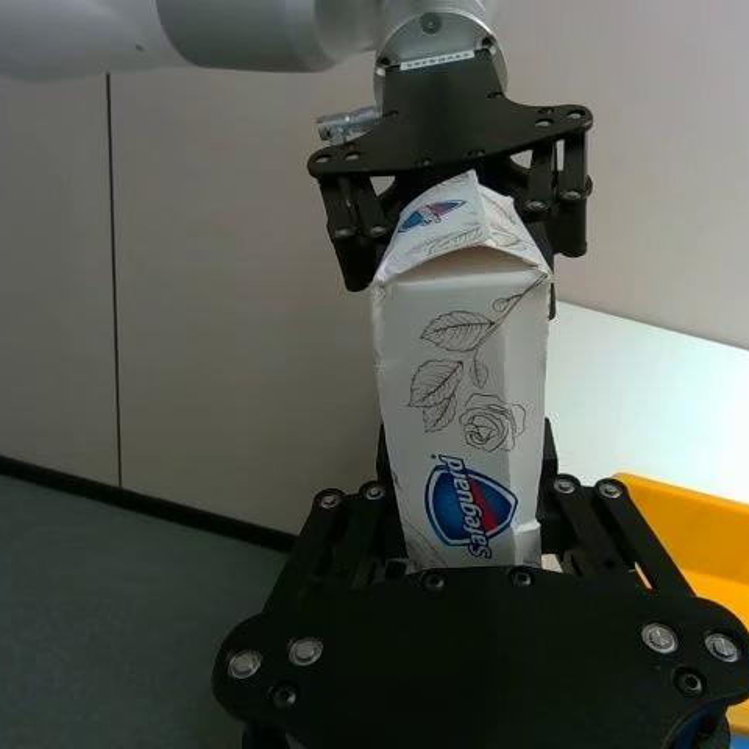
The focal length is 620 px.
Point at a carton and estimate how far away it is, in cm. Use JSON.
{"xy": [461, 284], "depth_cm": 11.3}
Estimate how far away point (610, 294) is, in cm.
87.3
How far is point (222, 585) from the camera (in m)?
1.112
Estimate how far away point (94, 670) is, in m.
0.951
